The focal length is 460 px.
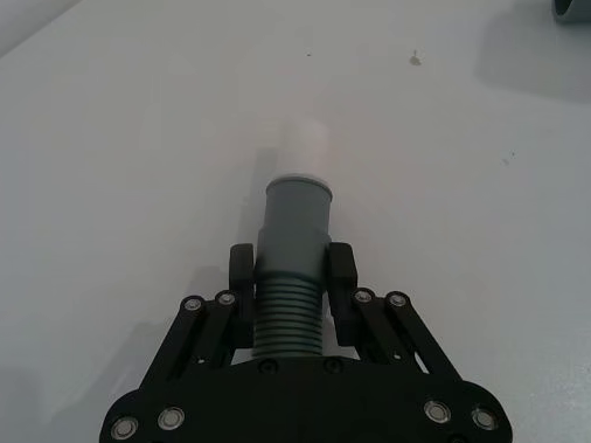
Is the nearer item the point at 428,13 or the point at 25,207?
the point at 25,207

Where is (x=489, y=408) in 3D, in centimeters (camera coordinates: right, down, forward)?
(4.2, 4.0, 10.1)

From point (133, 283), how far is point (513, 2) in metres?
0.235

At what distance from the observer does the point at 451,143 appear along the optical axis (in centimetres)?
19.8

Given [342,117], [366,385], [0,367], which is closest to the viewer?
[366,385]

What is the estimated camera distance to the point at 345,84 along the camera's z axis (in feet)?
0.684

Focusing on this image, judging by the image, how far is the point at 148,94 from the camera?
0.642ft

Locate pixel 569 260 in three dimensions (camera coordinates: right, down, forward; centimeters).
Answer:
(10.3, 1.4, 17.8)

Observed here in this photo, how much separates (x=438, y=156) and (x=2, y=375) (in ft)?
0.589

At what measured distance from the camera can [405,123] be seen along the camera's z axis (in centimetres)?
20.1

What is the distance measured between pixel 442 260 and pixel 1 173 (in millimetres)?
173

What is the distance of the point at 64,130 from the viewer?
184 millimetres

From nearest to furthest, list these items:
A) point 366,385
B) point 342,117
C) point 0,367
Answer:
point 366,385
point 0,367
point 342,117

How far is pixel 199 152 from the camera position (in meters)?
0.185

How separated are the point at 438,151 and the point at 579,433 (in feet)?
0.364

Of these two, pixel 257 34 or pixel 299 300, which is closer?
pixel 299 300

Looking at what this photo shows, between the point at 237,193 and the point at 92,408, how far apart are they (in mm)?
89

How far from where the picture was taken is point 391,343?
127 millimetres

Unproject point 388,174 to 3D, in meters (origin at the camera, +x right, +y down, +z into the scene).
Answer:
(0.038, -0.019, 0.189)

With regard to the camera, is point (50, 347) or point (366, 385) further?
point (50, 347)

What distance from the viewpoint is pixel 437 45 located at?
0.737 ft

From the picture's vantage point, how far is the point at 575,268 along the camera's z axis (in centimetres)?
17.7
